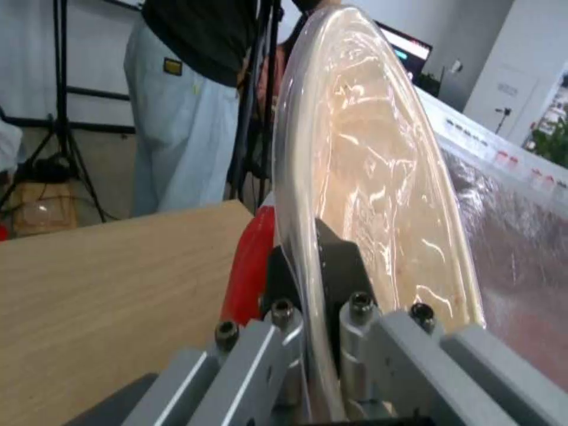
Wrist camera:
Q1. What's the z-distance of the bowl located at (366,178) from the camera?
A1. 7.5 in

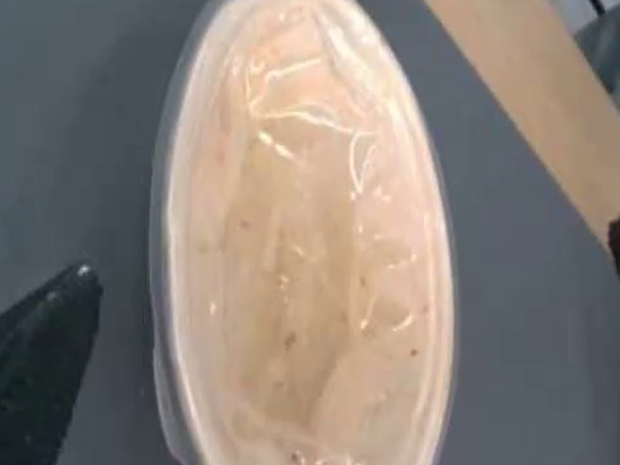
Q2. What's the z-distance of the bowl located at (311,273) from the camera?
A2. 11.5 in

